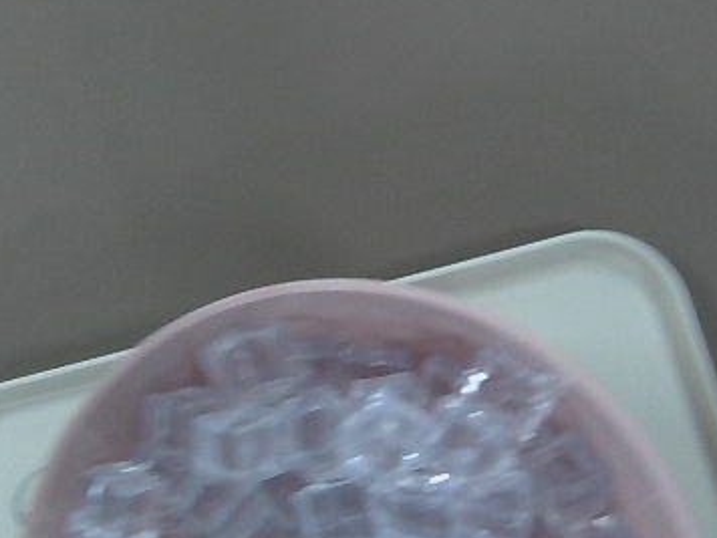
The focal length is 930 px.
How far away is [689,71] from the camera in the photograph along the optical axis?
365 millimetres

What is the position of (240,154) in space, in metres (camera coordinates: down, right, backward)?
(-0.048, -0.049, -0.393)

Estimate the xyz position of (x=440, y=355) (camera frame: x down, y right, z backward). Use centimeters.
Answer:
(2.8, 2.6, -30.2)

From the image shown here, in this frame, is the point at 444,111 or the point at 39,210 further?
the point at 39,210

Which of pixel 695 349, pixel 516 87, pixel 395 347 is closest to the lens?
pixel 395 347

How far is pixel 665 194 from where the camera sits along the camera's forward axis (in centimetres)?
36.4

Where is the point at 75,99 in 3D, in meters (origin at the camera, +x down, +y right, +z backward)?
(-0.073, -0.121, -0.405)

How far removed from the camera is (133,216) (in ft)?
1.31

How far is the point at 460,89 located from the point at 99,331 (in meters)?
0.18

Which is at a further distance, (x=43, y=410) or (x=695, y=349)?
(x=43, y=410)

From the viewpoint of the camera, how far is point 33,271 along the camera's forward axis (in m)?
0.41

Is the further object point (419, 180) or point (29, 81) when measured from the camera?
point (29, 81)

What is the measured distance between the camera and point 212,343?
0.30 metres

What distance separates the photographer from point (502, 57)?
0.38 meters

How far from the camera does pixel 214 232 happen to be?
394 mm

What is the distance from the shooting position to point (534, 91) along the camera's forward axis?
14.73 inches

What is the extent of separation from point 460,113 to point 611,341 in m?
0.11

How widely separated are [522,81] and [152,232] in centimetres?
16.7

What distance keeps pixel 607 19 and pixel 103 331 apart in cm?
24.5

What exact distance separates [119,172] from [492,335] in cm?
18.8

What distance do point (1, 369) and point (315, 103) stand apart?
175 mm

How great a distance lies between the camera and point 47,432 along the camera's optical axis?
1.293 feet

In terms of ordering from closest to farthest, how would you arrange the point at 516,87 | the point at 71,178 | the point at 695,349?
the point at 695,349, the point at 516,87, the point at 71,178
